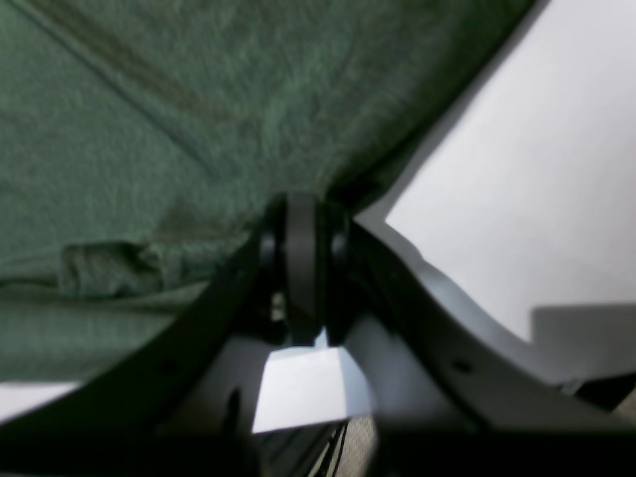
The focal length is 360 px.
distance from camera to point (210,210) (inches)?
Roughly 5.6 in.

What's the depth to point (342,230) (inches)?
Roughly 3.7 in from the viewpoint.

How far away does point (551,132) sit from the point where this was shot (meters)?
I'd say 0.105 m.

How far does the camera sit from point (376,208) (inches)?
Roughly 4.7 in from the viewpoint.

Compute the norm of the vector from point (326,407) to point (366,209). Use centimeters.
8.4 cm

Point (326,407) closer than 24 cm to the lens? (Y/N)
Y

